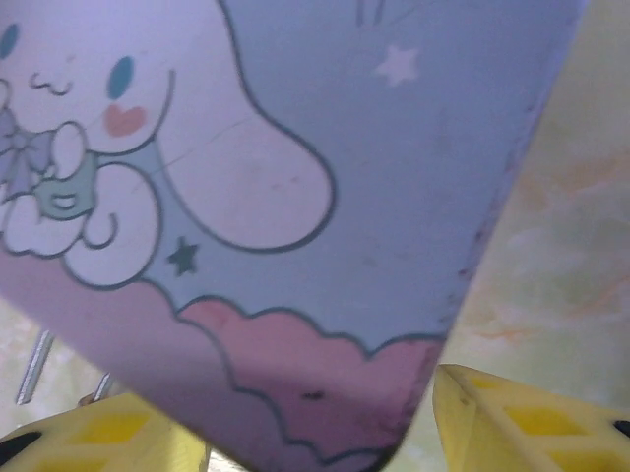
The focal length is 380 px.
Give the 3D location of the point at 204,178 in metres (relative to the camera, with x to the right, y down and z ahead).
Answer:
(-0.018, -0.009, 0.060)

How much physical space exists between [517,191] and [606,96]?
0.121ft

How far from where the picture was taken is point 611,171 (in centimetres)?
10.7

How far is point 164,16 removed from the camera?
67 millimetres

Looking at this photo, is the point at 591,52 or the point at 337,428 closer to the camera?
the point at 337,428

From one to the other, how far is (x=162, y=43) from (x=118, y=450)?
2.66 inches

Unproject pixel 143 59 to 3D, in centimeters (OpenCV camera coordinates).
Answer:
(-3.1, -3.1, 6.7)

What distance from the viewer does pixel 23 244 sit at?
70mm

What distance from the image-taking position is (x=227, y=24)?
62mm

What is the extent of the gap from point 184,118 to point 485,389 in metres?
0.076

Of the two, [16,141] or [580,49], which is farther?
[580,49]

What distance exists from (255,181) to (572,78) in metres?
0.111

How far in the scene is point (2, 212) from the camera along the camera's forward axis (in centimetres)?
7.3

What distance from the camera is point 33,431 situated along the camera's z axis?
0.217 ft

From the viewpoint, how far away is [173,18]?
66 millimetres

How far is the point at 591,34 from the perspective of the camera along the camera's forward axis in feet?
0.375

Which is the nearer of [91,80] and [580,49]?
[91,80]

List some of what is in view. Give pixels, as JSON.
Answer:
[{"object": "thin silvery bar", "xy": [34, 366]}]
